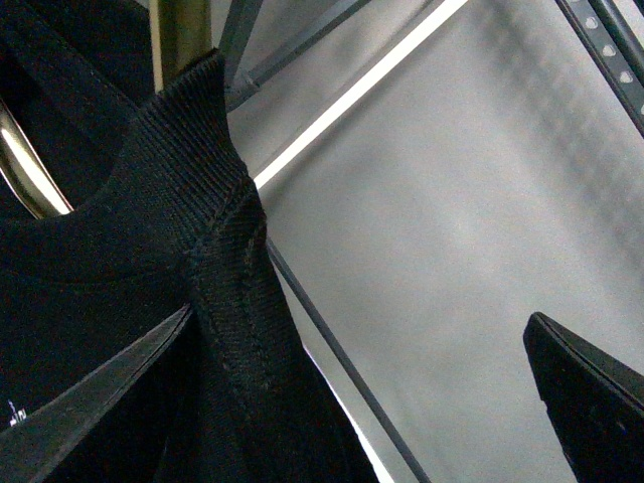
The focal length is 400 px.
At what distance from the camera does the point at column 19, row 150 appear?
About 0.134 m
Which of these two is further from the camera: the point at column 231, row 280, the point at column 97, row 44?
The point at column 97, row 44
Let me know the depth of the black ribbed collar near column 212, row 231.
About 0.079 m
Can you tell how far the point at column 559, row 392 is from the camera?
About 0.086 m
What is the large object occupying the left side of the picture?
It is a piece of dark fabric with a ribbed band along its edge.
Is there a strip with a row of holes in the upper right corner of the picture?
Yes, there is.
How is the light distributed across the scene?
Unevenly, with bright reflections and deep shadows.
